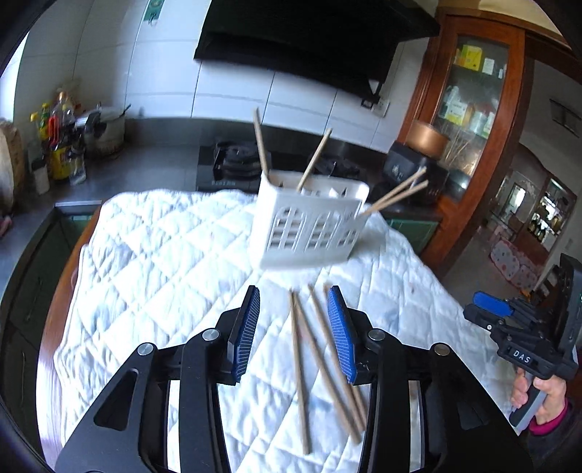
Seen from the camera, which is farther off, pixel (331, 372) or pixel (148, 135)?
pixel (148, 135)
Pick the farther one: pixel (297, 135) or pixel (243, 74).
pixel (297, 135)
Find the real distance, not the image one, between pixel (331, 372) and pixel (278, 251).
19.3 centimetres
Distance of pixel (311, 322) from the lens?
29.9 centimetres
